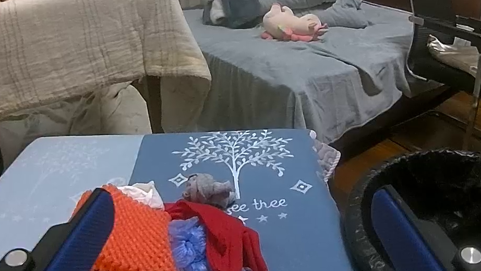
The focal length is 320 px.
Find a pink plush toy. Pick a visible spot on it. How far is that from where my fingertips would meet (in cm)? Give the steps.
Where the fingertips would meet: pixel (242, 180), depth ≈ 13.1 cm
Pink plush toy: pixel (281, 24), depth ≈ 143.3 cm
Forward = object depth − fingertip depth = 143.3 − 13.1 = 130.2 cm
Right of the fingertips ≈ 17.9 cm
Down from the fingertips ≈ -36.4 cm
Straight-line distance = √(forward² + right² + down²) = √(130.2² + 17.9² + (-36.4)²) = 136.4 cm
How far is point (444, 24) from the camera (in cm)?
112.2
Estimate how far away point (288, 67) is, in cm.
110.8
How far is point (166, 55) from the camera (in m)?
0.839
